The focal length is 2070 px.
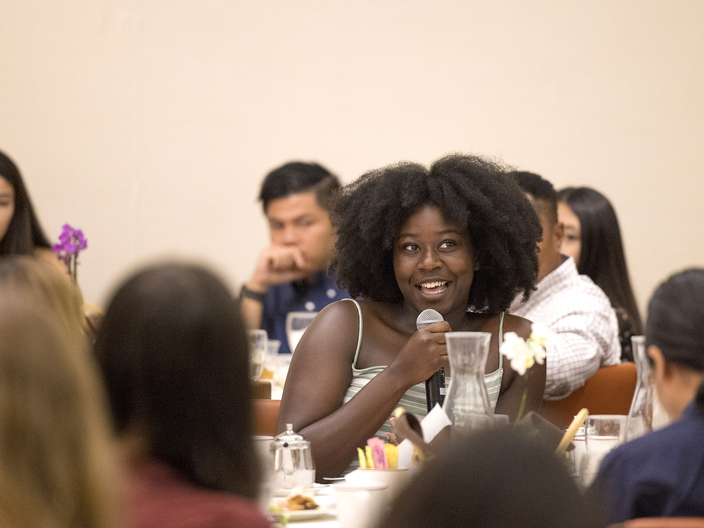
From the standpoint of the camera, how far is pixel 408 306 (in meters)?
6.15

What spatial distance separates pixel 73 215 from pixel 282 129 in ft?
4.15

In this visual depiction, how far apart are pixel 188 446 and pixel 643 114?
30.8 feet

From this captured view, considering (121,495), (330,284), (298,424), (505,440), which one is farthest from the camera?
(330,284)

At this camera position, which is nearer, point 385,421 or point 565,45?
point 385,421

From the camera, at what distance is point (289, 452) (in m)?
4.71

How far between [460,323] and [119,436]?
3552 mm

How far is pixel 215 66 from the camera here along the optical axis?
11691 mm

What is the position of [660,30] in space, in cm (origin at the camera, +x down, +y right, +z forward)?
(-133, 176, 1177)

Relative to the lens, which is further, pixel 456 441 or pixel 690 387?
pixel 690 387

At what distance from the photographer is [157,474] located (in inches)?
104

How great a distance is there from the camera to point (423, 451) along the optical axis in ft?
13.6

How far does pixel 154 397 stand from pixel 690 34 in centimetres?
956

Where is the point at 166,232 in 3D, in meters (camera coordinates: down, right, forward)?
(-0.18, -1.04, 11.70)

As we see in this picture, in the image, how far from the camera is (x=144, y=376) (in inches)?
101

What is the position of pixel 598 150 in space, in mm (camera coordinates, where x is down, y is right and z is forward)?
(-646, 1400, 11763)

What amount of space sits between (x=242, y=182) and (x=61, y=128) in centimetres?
105

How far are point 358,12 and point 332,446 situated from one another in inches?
265

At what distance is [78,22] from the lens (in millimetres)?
11618

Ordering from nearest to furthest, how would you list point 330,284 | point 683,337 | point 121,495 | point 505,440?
1. point 505,440
2. point 121,495
3. point 683,337
4. point 330,284

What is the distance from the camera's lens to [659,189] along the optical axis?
11741mm

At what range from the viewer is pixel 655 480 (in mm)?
3272

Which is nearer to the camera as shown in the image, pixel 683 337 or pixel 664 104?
pixel 683 337
